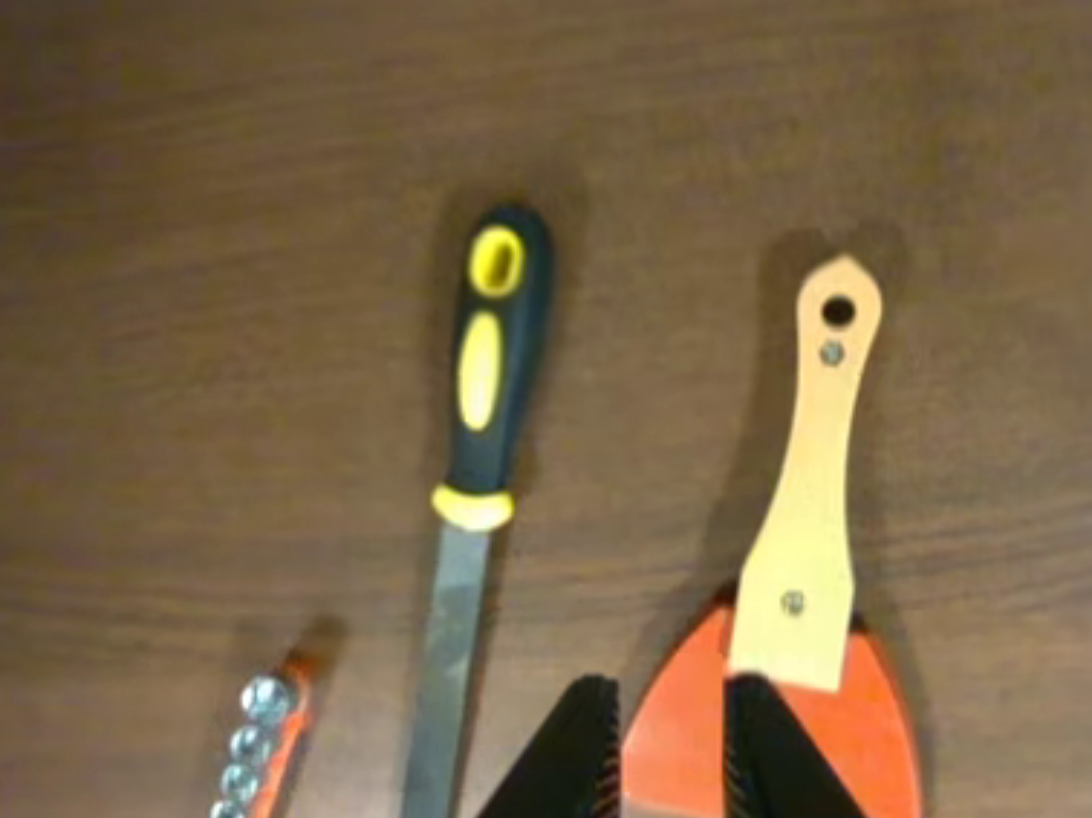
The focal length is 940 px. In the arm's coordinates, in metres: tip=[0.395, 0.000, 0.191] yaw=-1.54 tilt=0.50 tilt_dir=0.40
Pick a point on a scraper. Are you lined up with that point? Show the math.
Scraper: at (807, 487)
Going straight down, the gripper lands at: (799, 508)
Error right in the image: about 0.003 m
Error up in the image: about 0.006 m
Image right, in the arm's axes = (cos(yaw), sin(yaw)) = (cos(-1.54), sin(-1.54)) = (0.031, -1.000)
Image up, in the arm's axes = (-sin(yaw), cos(yaw)) = (1.000, 0.031)
Move = error right * image right + error up * image up = 0.003 * (0.031, -1.000) + 0.006 * (1.000, 0.031) = (0.006, -0.003) m
Goal = tip + move = (0.395, 0.000) + (0.006, -0.003) = (0.401, -0.003) m
Distance to move = sqrt(0.006^2 + (-0.003)^2) = 0.007 m
Lined up (within 0.02 m)? 0.007 < 0.02, so yes
